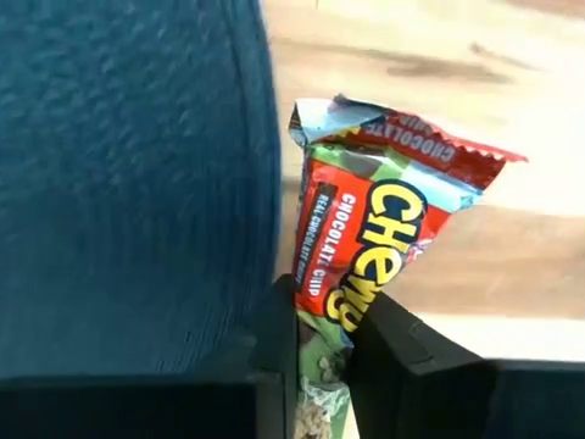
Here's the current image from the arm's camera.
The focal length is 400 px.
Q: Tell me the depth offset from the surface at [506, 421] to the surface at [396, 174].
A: About 0.039 m further away.
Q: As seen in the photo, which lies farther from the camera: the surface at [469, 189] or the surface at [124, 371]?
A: The more distant is the surface at [124, 371].
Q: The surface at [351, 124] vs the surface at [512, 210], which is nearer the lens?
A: Should be the surface at [351, 124].
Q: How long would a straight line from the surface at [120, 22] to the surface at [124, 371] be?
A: 0.105 m or so.
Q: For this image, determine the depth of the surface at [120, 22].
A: I'd say 0.091 m.
